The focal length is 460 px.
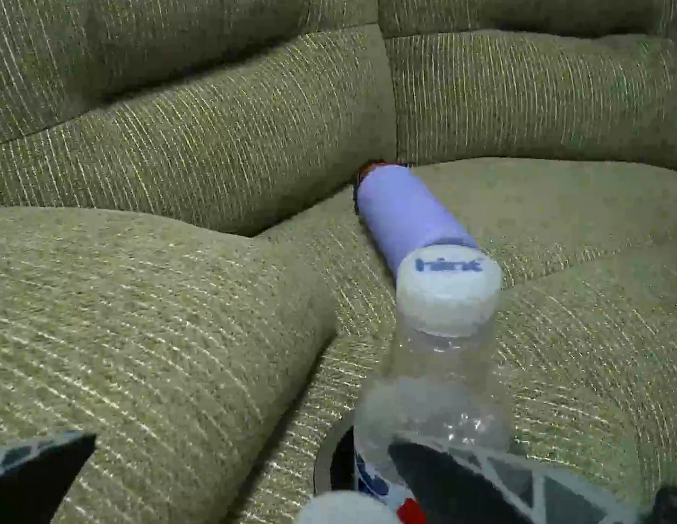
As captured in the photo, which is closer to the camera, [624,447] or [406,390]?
[406,390]

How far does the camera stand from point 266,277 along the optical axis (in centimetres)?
25.5

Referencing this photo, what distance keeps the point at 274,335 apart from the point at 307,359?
0.137ft

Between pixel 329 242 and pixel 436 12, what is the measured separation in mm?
430

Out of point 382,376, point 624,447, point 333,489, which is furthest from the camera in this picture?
point 624,447

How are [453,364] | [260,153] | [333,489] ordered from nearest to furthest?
[453,364], [333,489], [260,153]

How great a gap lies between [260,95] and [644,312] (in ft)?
1.54

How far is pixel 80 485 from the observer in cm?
13.9

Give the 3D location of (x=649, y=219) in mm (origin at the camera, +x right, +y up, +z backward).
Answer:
(384, 57, -583)

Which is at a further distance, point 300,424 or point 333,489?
point 300,424

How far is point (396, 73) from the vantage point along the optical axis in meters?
0.75

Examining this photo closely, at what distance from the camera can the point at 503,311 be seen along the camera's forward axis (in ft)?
1.39

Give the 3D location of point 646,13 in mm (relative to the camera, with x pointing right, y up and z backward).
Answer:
(517, 411, -739)

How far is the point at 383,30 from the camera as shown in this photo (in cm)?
73.1

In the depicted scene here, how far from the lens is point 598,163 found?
767mm

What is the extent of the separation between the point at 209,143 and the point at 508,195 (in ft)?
1.24

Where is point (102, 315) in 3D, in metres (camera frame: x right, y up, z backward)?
(-0.111, -0.024, -0.203)

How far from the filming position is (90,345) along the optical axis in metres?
0.18

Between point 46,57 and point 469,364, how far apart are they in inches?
17.99

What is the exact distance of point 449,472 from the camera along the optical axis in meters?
0.09

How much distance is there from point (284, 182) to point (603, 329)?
1.253 ft

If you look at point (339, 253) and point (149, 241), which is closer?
point (149, 241)

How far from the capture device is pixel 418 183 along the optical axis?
1.633ft
